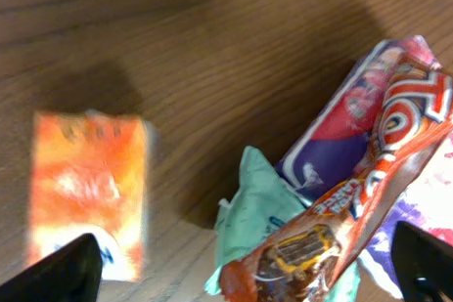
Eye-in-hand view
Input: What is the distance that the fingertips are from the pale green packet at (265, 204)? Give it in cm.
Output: 8.3
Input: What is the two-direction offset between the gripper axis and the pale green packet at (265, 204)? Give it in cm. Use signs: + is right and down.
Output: 1.5, 3.5
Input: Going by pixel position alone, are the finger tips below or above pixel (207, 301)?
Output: above
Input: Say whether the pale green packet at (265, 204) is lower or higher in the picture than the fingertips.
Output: higher
